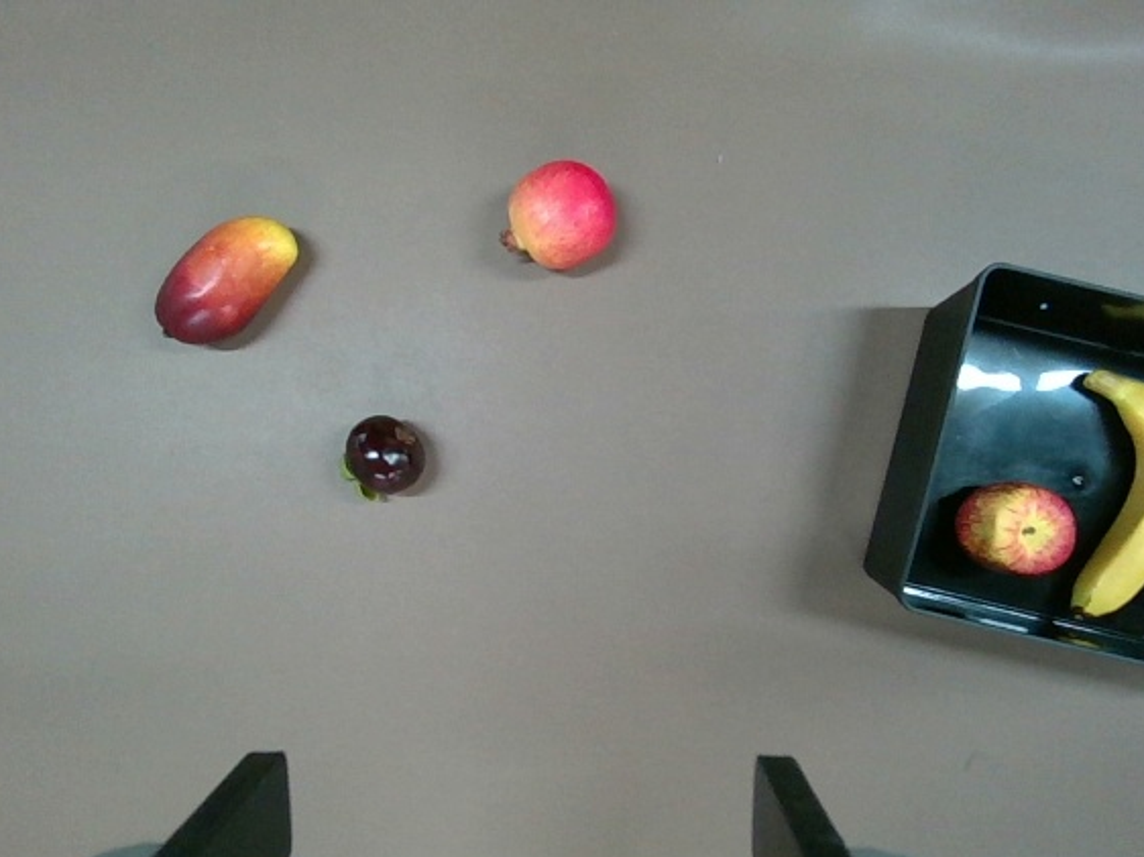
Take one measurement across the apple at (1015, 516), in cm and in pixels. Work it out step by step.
True size ≈ 6.8 cm
Opposite edges: (1015, 481), (1015, 573)
Size in pixels = 573 − 481 = 92 px
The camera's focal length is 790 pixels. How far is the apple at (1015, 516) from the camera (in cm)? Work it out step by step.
Depth = focal length × true size / size in pixels = 790 × 6.8 / 92 = 58.4 cm
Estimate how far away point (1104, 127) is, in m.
0.610
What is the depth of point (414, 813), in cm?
66.1
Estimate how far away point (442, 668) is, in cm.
65.1
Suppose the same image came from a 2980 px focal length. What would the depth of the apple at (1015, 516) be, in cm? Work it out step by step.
Depth = focal length × true size / size in pixels = 2980 × 6.8 / 92 = 220.3 cm
